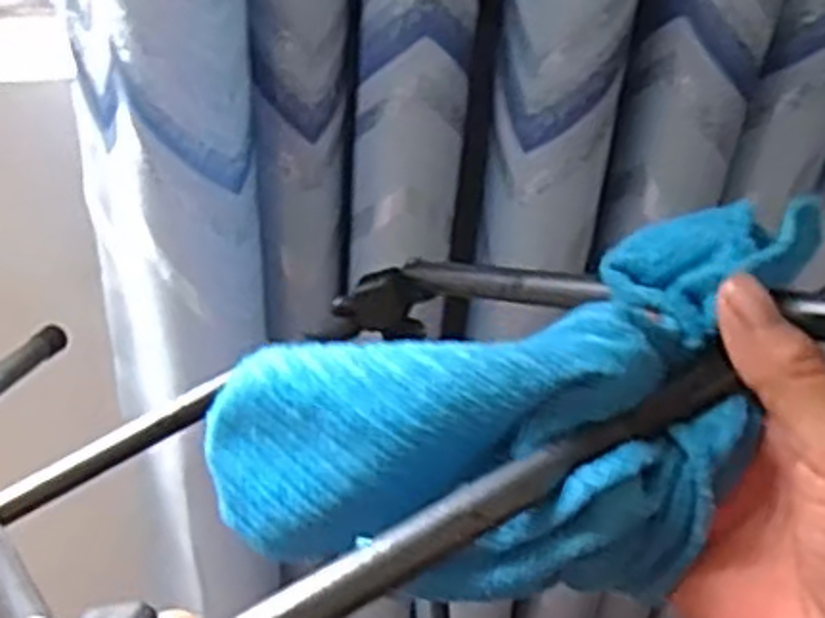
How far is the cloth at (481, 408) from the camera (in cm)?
33.8
